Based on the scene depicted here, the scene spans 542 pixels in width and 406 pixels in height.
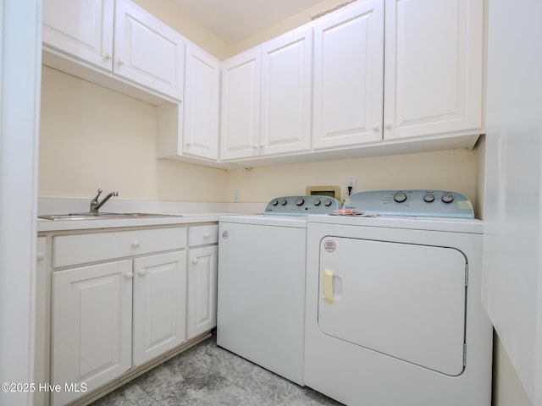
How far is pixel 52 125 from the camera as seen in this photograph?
4.71ft

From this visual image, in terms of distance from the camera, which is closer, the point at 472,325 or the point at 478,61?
the point at 472,325

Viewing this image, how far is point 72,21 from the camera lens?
1.27 meters

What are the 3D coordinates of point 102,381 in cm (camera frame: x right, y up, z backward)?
(-81, -86, -118)

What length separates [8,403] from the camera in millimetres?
527

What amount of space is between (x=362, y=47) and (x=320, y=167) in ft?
2.75

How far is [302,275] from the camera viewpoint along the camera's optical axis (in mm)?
1328

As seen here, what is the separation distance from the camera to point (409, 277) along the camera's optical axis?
1.04 m

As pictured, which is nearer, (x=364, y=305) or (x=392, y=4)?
(x=364, y=305)

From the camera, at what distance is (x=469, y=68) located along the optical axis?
3.85 feet

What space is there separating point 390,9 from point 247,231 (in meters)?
1.51

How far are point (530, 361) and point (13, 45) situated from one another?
1.13 meters

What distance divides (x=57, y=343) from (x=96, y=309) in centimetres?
17

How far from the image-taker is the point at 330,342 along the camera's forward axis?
4.01 ft

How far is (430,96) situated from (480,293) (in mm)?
961

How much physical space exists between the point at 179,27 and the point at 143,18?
59 cm

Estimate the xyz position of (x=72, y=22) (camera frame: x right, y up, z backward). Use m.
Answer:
(-1.02, 0.93, -1.27)

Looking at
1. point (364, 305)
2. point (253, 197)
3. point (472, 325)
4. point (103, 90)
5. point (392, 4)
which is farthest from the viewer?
point (253, 197)

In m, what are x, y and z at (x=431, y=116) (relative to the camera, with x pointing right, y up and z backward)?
(0.83, 0.45, -1.27)

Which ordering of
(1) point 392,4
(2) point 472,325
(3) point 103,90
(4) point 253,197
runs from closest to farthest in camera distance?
(2) point 472,325 < (1) point 392,4 < (3) point 103,90 < (4) point 253,197

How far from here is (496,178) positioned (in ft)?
2.09

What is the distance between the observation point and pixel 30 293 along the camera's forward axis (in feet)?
1.89

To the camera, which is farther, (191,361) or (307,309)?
(191,361)
